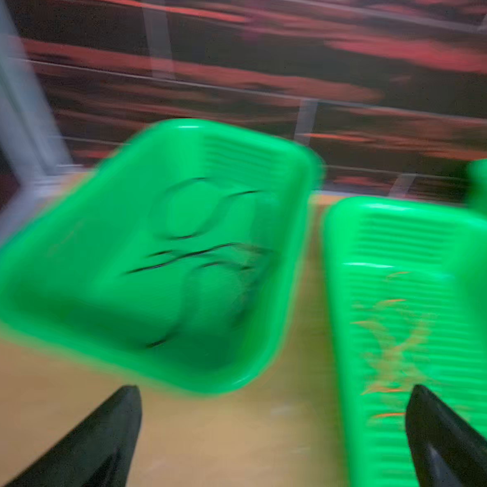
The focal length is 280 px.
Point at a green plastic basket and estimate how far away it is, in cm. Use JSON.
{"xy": [146, 277], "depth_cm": 35.9}
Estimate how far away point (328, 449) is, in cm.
26.9
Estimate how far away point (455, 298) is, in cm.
40.3
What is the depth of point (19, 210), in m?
0.468
